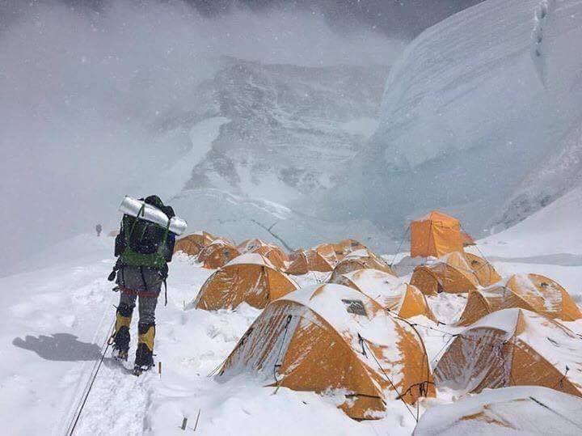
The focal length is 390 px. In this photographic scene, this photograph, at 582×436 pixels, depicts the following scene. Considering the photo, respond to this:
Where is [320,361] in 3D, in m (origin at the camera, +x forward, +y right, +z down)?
(4.42, 0.34, 1.65)

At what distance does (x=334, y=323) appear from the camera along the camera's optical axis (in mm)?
4578

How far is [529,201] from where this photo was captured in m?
26.9

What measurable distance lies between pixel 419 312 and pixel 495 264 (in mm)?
9801

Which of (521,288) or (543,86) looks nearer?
(521,288)

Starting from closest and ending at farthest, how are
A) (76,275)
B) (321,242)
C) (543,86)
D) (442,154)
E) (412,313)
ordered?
(412,313) → (76,275) → (543,86) → (442,154) → (321,242)

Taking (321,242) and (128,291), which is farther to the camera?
(321,242)

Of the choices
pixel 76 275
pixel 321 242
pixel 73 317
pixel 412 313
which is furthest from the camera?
pixel 321 242

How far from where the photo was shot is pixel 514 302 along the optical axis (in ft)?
29.8

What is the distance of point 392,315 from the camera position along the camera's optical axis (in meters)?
5.51

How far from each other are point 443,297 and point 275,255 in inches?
356

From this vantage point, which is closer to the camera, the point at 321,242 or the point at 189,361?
the point at 189,361

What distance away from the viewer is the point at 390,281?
31.5 ft

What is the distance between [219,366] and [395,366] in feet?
7.61

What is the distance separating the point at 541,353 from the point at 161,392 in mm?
4721

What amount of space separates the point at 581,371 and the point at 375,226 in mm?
37313

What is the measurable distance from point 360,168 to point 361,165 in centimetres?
44

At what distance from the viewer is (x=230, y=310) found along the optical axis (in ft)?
29.1

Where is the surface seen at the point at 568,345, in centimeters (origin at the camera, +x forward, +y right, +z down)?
(534, 384, 177)

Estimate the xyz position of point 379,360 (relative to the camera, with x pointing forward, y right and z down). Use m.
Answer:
(4.63, 1.06, 1.71)

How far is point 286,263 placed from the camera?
2088 cm

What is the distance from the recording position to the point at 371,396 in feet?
13.9

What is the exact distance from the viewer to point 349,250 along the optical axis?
2066cm
